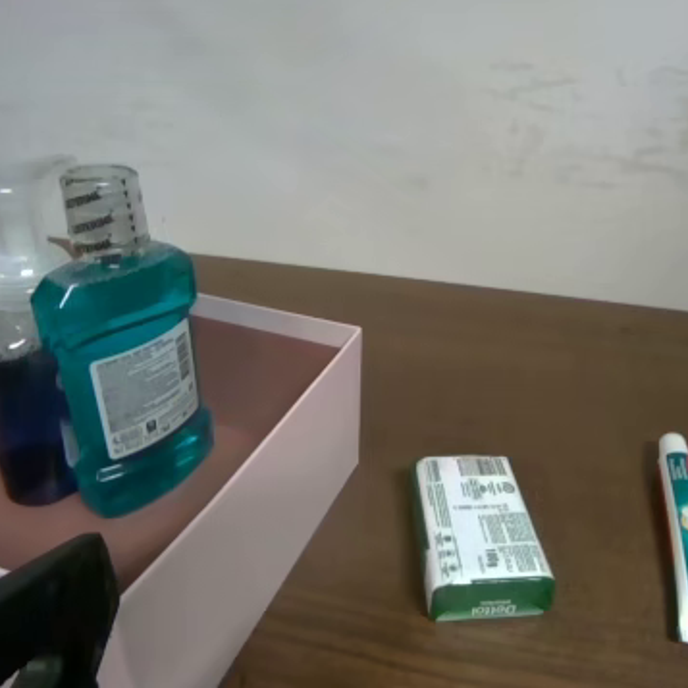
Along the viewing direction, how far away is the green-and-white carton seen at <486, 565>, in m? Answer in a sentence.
The green-and-white carton seen at <486, 565> appears at a camera distance of 0.281 m.
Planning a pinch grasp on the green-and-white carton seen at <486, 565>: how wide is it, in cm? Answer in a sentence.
Measured across, the green-and-white carton seen at <486, 565> comes to 5.3 cm.
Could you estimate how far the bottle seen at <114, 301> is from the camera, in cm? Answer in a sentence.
The camera sees the bottle seen at <114, 301> at a depth of 27.9 cm.
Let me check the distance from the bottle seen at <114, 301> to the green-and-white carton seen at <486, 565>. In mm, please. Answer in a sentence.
The segment joining the bottle seen at <114, 301> and the green-and-white carton seen at <486, 565> has a length of 205 mm.
